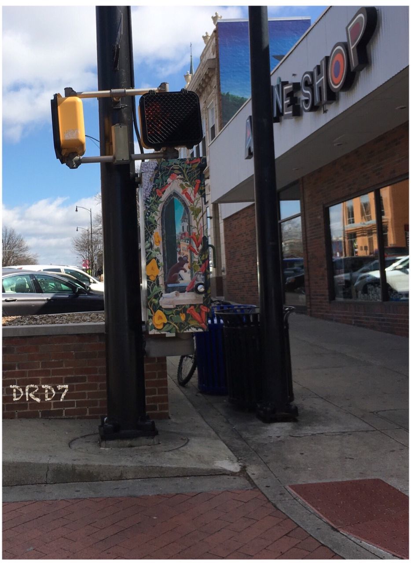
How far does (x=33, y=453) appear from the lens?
504 cm

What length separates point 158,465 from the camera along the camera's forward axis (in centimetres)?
489

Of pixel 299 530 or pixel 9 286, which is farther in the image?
pixel 9 286

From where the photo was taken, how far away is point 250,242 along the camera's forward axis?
1970 centimetres

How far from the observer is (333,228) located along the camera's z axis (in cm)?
1374

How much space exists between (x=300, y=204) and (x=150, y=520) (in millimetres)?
12152

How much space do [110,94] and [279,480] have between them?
11.7 feet

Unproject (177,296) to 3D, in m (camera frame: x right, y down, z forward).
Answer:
(-0.27, 0.14, 5.63)

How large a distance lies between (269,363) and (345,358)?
3.39 m

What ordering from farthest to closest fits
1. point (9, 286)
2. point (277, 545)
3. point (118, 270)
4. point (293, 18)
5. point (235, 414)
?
1. point (293, 18)
2. point (9, 286)
3. point (235, 414)
4. point (118, 270)
5. point (277, 545)

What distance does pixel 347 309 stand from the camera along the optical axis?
12836mm

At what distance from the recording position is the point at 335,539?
3709 mm

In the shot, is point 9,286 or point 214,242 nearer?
point 9,286

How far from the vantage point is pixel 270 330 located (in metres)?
6.41

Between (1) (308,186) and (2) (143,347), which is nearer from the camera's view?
(2) (143,347)

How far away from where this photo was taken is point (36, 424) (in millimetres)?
5934

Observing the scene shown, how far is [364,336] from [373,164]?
3.36 meters

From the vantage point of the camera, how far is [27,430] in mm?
5719

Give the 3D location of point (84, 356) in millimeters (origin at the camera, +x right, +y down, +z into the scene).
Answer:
(-1269, 790, 6184)

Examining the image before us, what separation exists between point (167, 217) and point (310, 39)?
23.2ft

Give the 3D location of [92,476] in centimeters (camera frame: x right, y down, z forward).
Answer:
(-92, 159, 481)

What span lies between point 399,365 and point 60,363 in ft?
16.5

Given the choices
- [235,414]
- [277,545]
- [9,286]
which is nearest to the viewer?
[277,545]
